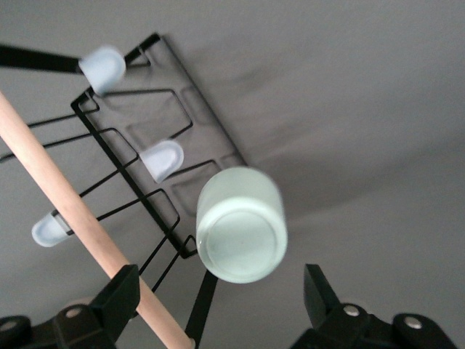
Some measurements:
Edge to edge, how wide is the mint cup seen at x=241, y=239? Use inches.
2.4 inches
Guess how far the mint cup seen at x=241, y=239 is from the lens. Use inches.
7.5 inches
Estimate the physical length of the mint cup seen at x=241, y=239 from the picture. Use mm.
95 millimeters
